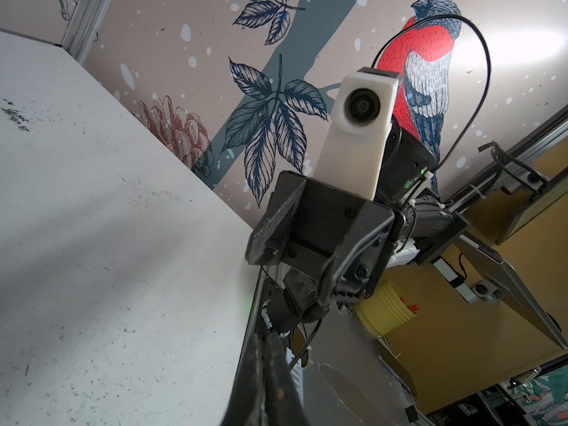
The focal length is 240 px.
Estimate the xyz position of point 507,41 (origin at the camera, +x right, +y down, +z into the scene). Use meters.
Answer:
(0.470, -0.341, 0.549)

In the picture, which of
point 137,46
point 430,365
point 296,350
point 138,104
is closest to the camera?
point 296,350

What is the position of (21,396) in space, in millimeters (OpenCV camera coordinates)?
(-216, 141, 180)

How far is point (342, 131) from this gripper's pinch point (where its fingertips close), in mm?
140

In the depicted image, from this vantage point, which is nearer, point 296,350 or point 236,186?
point 296,350

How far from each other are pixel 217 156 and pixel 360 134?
1.898 ft

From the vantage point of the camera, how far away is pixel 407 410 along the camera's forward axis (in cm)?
65.5

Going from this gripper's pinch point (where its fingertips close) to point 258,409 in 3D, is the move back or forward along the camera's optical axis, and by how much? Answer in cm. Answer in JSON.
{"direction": "back", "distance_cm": 3.4}

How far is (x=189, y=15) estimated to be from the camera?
0.556 m

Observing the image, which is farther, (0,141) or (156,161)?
(156,161)

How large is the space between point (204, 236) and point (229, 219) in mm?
130

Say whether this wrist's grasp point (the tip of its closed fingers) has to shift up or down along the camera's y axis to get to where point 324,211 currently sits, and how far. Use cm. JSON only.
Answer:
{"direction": "up", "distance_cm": 5.1}

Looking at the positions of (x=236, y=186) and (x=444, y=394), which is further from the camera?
(x=444, y=394)

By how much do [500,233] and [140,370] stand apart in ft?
2.731

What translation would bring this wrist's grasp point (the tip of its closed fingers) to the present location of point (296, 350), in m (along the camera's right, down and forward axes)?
(0.032, 0.201, 0.384)

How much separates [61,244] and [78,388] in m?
0.156

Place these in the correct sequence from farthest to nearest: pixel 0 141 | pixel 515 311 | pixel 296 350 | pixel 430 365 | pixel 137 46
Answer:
pixel 430 365 → pixel 515 311 → pixel 137 46 → pixel 296 350 → pixel 0 141

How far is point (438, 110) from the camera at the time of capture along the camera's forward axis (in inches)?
23.79

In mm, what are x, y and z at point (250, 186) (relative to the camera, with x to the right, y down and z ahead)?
(-102, -74, 708)

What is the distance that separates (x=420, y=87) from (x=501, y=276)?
444 millimetres

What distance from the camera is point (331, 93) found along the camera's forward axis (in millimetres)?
599

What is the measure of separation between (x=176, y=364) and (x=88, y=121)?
0.461m

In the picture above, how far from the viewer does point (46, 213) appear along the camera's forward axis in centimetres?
28.0

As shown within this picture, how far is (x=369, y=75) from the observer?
0.154m

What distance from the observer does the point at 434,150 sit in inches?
25.22

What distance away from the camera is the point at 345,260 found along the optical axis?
124mm

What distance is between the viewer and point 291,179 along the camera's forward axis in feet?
0.584
